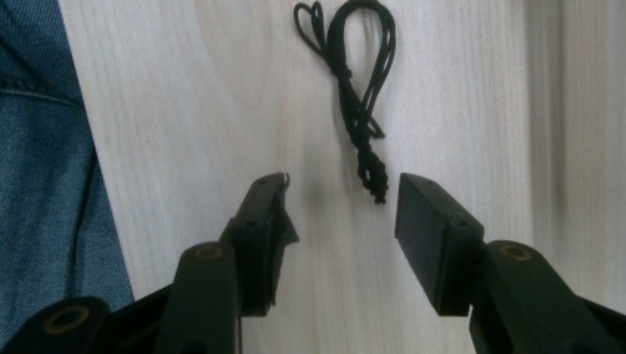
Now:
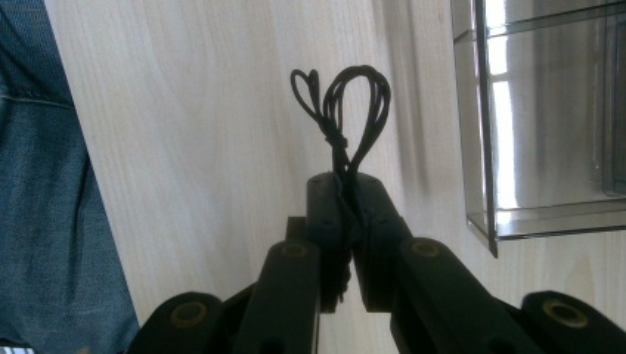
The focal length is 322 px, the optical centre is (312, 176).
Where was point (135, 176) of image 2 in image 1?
[162, 192]
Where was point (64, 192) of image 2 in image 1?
[60, 210]
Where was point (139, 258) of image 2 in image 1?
hidden
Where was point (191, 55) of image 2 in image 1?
[249, 24]
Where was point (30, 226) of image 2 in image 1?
[14, 255]
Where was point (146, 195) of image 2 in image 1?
[178, 218]
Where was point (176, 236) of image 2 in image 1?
hidden
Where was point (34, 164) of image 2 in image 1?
[23, 174]
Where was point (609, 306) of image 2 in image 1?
out of view
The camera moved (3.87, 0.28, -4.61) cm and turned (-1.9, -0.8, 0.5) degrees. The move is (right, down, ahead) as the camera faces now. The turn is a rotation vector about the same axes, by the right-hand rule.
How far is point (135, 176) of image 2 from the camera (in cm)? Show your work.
Match in image 1: (162, 192)
Lens distortion: small
Without the rotation = (162, 192) rotated by (1.9, 0.8, -0.5) degrees = (168, 183)
Disparity in x = 168 − 135 = 33 px
Pixels from centre = 168 − 312 = -144 px
Depth = (focal length × move right − pixels from centre × move ahead) ÷ disparity = (322 × 3.87 − (-144) × (-4.61)) ÷ 33 = (1246.14 − 663.84) ÷ 33 = 582.3 ÷ 33 = 17.6 cm
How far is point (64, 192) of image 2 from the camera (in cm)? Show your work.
Match in image 1: (60, 210)
Lens distortion: small
Without the rotation = (60, 210) rotated by (1.9, 0.8, -0.5) degrees = (68, 201)
Disparity in y = 201 − 192 = 9 px, too small to triangulate
Depth ≈ 22.4 cm
